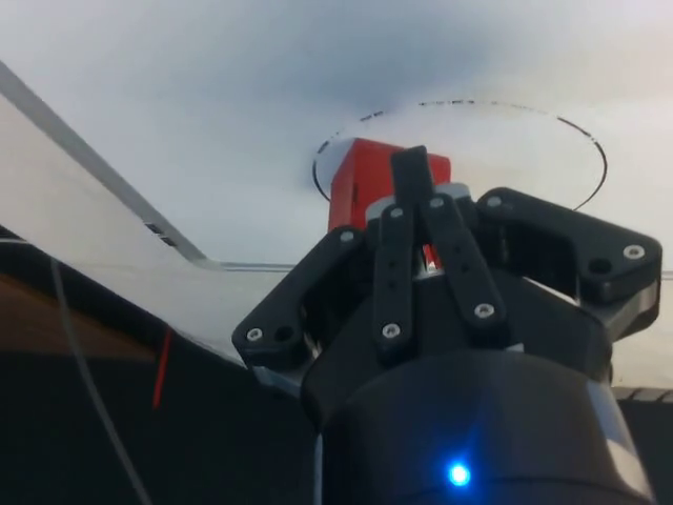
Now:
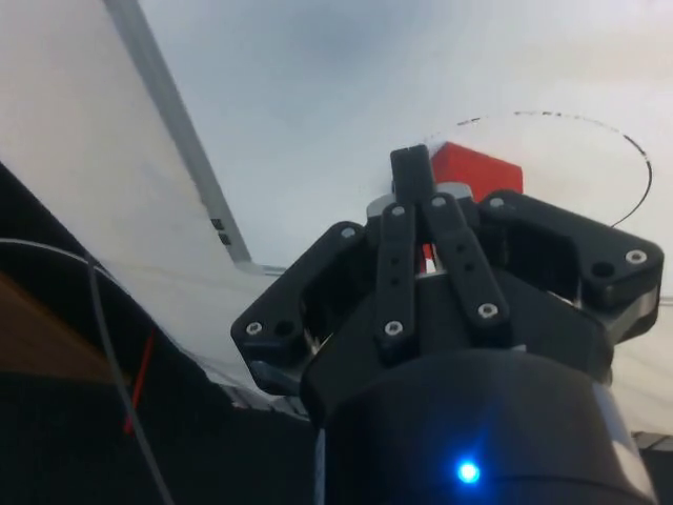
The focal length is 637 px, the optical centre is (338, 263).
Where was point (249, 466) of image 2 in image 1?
[270, 438]
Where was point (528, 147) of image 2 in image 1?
[451, 139]
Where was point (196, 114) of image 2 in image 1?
[80, 124]
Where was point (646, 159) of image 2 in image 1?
[593, 143]
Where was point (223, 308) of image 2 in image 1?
[202, 299]
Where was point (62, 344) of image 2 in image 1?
[73, 329]
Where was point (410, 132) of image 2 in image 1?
[314, 130]
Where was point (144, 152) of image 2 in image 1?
[52, 162]
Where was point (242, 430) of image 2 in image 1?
[261, 402]
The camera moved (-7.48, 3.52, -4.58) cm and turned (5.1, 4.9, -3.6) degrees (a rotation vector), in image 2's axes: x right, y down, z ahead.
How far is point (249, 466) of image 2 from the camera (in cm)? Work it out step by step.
Match in image 1: (270, 438)
Lens distortion: small
Without the rotation = (270, 438) rotated by (-5.1, -4.9, 3.6) degrees = (198, 497)
Parallax in x = 198 - 249 = -51 px
Pixels from centre = 198 - 338 = -140 px
Depth = (focal length * move right - pixels from centre * move ahead) / parallax = (637 * (-7.48) - (-140) * (-4.58)) / (-51) = (-4764.76 - 641.2) / (-51) = -5405.96 / (-51) = 106.0 cm
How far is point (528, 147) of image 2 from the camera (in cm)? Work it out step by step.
Match in image 1: (451, 139)
Lens distortion: small
Without the rotation = (451, 139) rotated by (-5.1, -4.9, 3.6) degrees = (400, 204)
Parallax in x = 400 - 528 = -128 px
Pixels from centre = 400 - 338 = 62 px
Depth = (focal length * move right - pixels from centre * move ahead) / parallax = (637 * (-7.48) - 62 * (-4.58)) / (-128) = (-4764.76 - (-283.96)) / (-128) = -4480.8 / (-128) = 35.0 cm
